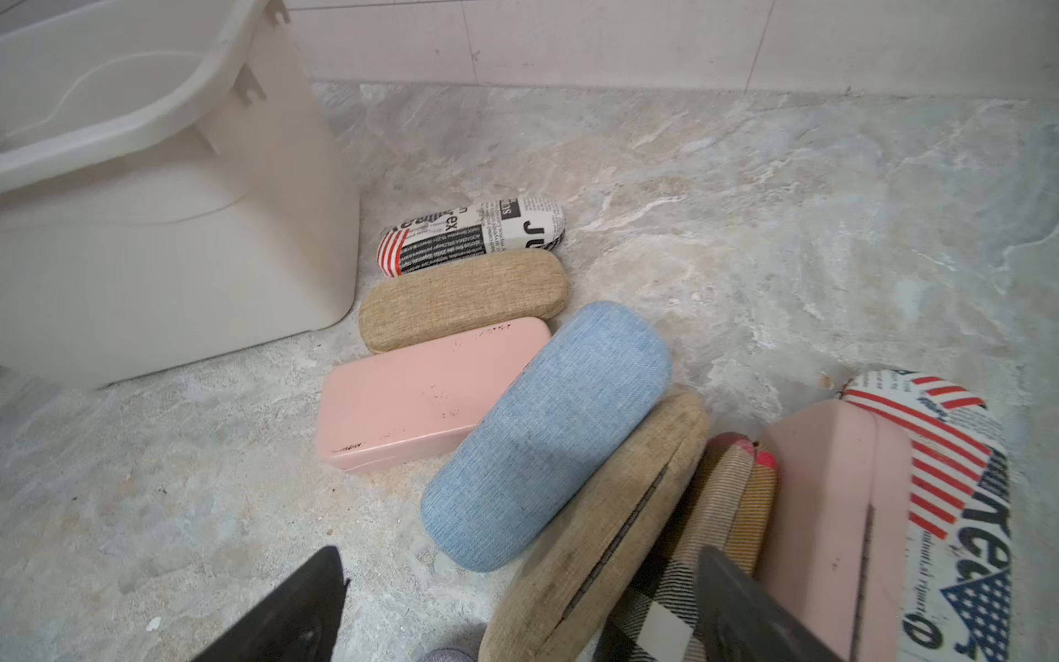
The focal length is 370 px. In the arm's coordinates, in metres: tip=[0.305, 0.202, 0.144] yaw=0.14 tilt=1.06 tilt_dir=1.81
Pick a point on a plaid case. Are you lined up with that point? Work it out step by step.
Plaid case: at (722, 511)
Spot straight below the gripper: (546, 584)
Offset right in the picture ≈ 0.076 m
Offset up in the picture ≈ 0.024 m
Picture right, in the arm's axes = (cos(yaw), sin(yaw)) = (cos(0.14), sin(0.14)) = (0.990, 0.140)
Picture up, in the arm's axes = (-sin(yaw), cos(yaw)) = (-0.140, 0.990)
Move = offset right × picture right + offset up × picture up = 0.076 × (0.990, 0.140) + 0.024 × (-0.140, 0.990) = (0.072, 0.034) m
Goal = tip + move = (0.305, 0.202) + (0.072, 0.034) = (0.377, 0.236) m
Distance to move = √(0.072² + 0.034²) = 0.080 m
Lined up (within 0.02 m)? 0.080 ≥ 0.02, so no
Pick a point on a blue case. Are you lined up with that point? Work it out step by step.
Blue case: at (593, 382)
Spot straight below the gripper: (546, 584)
Offset right in the picture ≈ 0.028 m
Offset up in the picture ≈ 0.080 m
Picture right, in the arm's axes = (cos(yaw), sin(yaw)) = (cos(0.14), sin(0.14)) = (0.990, 0.140)
Picture up, in the arm's axes = (-sin(yaw), cos(yaw)) = (-0.140, 0.990)
Move = offset right × picture right + offset up × picture up = 0.028 × (0.990, 0.140) + 0.080 × (-0.140, 0.990) = (0.017, 0.083) m
Goal = tip + move = (0.305, 0.202) + (0.017, 0.083) = (0.322, 0.285) m
Distance to move = √(0.017² + 0.083²) = 0.085 m
Lined up (within 0.02 m)? 0.085 ≥ 0.02, so no
